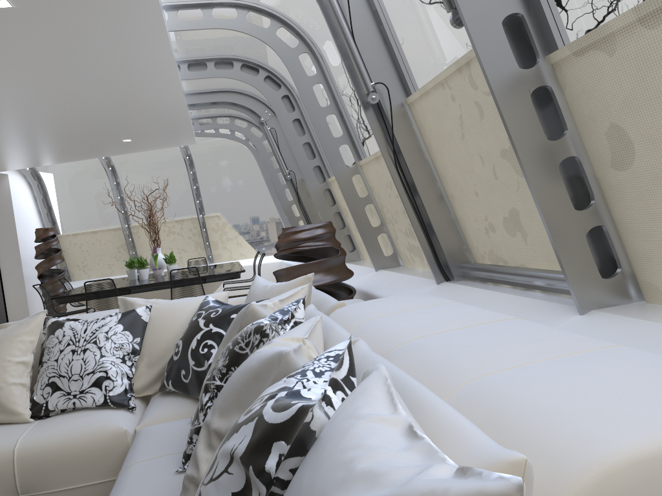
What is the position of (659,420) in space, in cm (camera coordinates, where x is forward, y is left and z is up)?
(87, -50, -26)

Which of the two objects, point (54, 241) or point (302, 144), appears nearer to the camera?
point (302, 144)

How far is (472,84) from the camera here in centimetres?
277

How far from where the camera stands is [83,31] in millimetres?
4354

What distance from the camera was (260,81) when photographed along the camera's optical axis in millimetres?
6587

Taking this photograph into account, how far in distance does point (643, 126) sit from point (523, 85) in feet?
1.58

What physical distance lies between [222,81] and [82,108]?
5.93ft

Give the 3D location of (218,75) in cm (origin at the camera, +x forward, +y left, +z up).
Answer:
(650, 128, 196)

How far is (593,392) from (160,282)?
6888mm

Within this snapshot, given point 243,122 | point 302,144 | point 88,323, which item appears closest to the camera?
point 88,323

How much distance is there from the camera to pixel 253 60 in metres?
6.52

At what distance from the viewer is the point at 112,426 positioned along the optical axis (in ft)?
8.08

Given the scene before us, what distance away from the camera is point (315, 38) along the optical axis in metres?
4.96

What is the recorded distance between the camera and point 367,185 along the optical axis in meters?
5.26

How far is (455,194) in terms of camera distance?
352 centimetres

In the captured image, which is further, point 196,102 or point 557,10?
point 196,102

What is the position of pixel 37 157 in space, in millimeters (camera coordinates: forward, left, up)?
(9246, 4739, 1465)

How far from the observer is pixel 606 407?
94 cm

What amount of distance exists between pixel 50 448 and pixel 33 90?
14.6 feet

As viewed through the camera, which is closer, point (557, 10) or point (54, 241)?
point (557, 10)

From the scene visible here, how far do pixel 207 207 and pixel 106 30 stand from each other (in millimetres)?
7303

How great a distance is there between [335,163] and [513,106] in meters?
3.09

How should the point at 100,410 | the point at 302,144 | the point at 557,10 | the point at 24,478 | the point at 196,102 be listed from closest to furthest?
the point at 557,10 < the point at 24,478 < the point at 100,410 < the point at 302,144 < the point at 196,102
